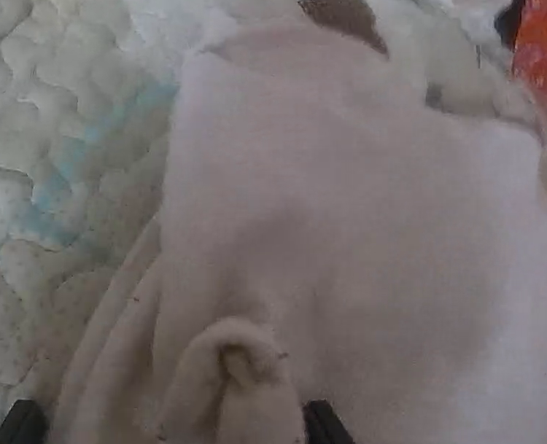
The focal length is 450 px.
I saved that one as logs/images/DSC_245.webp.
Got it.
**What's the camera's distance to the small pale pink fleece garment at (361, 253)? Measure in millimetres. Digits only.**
153

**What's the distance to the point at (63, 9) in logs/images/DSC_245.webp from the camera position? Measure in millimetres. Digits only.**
178

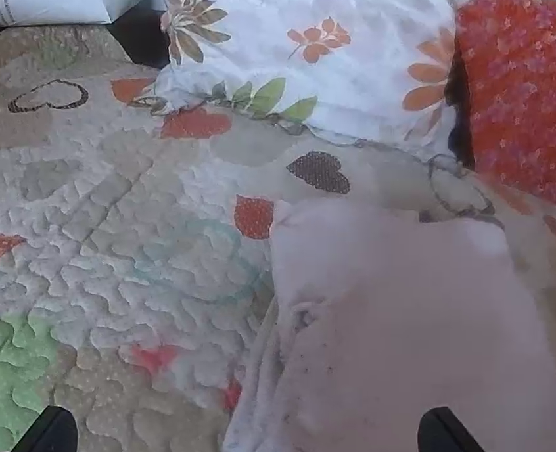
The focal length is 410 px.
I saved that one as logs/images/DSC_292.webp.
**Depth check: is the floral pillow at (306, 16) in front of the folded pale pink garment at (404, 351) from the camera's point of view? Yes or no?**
No

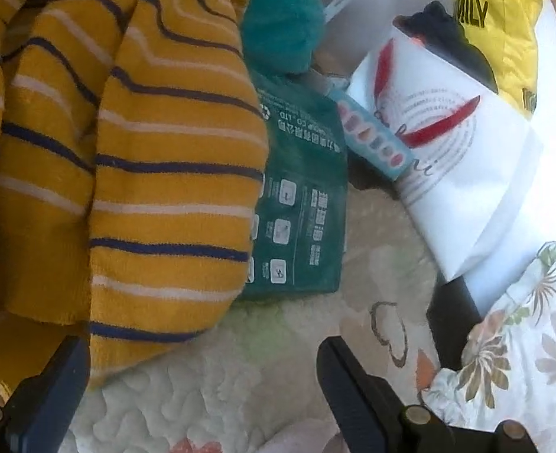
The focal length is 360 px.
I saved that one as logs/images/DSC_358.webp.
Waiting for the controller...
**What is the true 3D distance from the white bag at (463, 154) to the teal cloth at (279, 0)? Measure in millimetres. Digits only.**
377

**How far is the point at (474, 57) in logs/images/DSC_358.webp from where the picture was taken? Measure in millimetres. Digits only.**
472

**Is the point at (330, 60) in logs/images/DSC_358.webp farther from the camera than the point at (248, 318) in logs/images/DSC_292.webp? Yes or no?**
Yes

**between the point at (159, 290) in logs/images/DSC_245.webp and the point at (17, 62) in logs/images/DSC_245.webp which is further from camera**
point at (17, 62) in logs/images/DSC_245.webp

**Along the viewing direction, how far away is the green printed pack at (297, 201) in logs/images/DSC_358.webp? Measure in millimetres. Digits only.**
319

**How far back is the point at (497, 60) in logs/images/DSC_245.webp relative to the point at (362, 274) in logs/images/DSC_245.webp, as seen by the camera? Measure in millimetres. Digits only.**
245

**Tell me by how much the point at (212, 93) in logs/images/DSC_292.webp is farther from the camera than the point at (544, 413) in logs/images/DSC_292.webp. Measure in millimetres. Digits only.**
316

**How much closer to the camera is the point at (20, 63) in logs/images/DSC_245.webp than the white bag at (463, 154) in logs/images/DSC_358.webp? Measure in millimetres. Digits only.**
368

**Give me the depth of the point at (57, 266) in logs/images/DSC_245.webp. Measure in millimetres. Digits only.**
127

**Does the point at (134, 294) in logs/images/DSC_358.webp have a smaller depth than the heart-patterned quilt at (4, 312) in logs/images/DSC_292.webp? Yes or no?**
Yes

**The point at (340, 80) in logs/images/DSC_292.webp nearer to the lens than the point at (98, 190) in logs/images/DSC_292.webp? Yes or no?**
No

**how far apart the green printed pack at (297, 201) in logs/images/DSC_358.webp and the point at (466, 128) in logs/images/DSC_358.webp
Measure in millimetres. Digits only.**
355

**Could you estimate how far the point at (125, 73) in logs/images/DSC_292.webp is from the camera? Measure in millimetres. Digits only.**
564

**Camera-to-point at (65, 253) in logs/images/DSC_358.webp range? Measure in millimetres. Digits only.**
133

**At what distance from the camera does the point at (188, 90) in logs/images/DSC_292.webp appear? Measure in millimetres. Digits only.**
495

